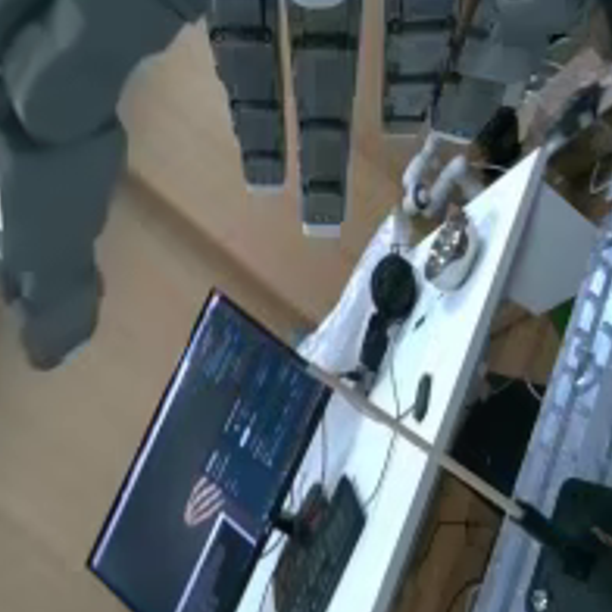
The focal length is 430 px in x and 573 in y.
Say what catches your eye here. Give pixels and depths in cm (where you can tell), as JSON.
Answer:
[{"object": "white desk", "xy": [394, 532], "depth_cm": 61.0}, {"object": "keyboard", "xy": [320, 563], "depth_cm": 77.6}, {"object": "computer monitor", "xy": [223, 479], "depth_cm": 94.9}, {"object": "black holder", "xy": [585, 547], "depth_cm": 24.3}, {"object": "chopstick", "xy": [407, 435]}]

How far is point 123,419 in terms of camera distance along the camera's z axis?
263.5cm

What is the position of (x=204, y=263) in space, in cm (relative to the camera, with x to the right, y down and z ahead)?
(-65.7, -20.7, 275.0)

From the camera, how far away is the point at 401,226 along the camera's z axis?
117.5cm

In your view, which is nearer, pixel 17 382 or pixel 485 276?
pixel 485 276

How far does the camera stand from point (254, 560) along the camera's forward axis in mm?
929

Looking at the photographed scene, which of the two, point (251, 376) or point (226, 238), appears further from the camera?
point (226, 238)

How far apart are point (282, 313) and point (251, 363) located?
182.5 cm

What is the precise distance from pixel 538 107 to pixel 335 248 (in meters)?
1.224

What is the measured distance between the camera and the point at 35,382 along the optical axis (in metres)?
2.599

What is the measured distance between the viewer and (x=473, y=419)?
1070mm

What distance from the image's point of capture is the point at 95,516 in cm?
256.3

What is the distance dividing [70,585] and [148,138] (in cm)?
208.1

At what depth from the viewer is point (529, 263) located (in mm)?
710

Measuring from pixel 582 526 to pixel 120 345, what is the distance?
2.766 m

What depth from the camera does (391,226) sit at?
45.88 inches

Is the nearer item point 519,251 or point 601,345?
point 601,345

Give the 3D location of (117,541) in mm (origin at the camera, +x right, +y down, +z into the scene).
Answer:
(-421, 396, 944)
